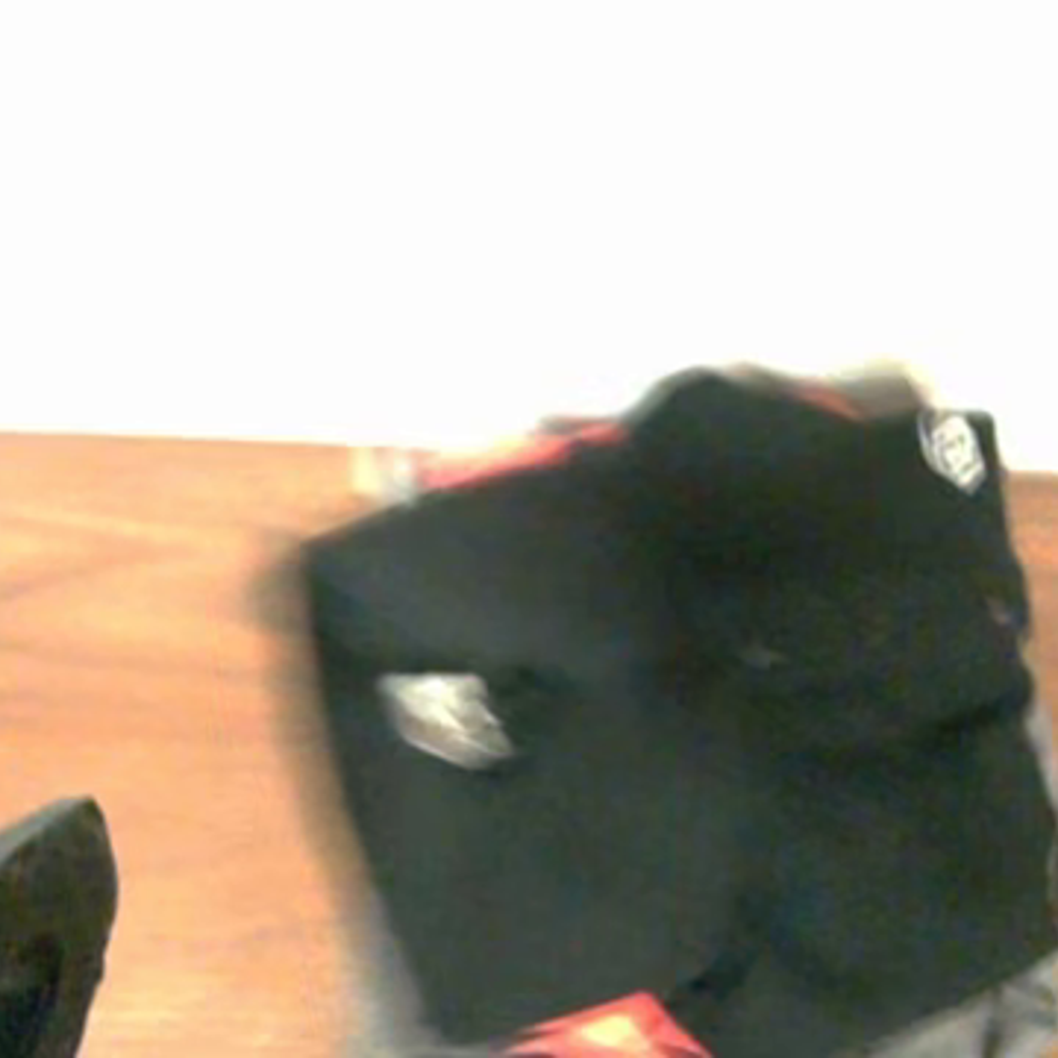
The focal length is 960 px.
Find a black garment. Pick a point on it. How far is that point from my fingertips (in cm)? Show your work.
Where the fingertips would meet: at (571, 875), depth ≈ 9.5 cm
Black garment: at (730, 592), depth ≈ 30.5 cm
Ahead = object depth − fingertip depth = 30.5 − 9.5 = 21.0 cm
Right of the fingertips ≈ 5.0 cm
Down from the fingertips ≈ -1.3 cm
Total distance = √(ahead² + right² + down²) = √(21.0² + 5.0² + (-1.3)²) = 21.6 cm
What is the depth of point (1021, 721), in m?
0.316
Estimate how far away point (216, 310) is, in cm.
40.9
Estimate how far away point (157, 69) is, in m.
0.306
